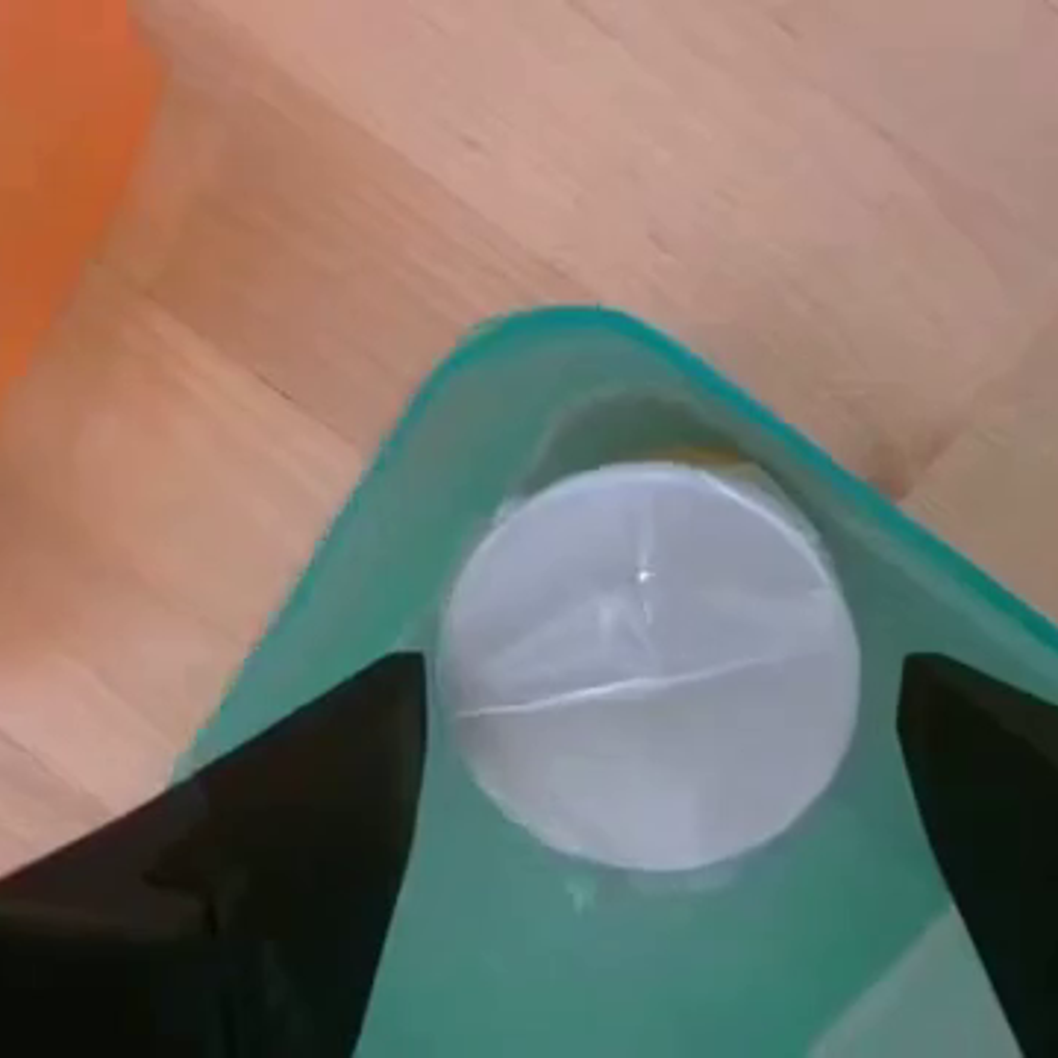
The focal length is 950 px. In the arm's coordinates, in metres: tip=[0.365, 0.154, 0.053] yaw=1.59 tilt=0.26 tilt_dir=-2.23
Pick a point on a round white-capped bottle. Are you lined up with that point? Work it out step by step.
Round white-capped bottle: at (656, 674)
Going straight down, the gripper lands at: (685, 684)
Gap right in the picture ~ -0.002 m
Gap up in the picture ~ 0.004 m
Picture right, in the arm's axes = (cos(yaw), sin(yaw)) = (cos(1.59), sin(1.59)) = (-0.019, 1.000)
Picture up, in the arm's axes = (-sin(yaw), cos(yaw)) = (-1.000, -0.019)
Move = gap right * picture right + gap up * picture up = -0.002 * (-0.019, 1.000) + 0.004 * (-1.000, -0.019) = (-0.004, -0.002) m
Goal = tip + move = (0.365, 0.154) + (-0.004, -0.002) = (0.361, 0.152) m
Distance to move = sqrt((-0.004)**2 + (-0.002)**2) = 0.004 m
Lined up (within 0.02 m)? 0.004 < 0.02, so yes
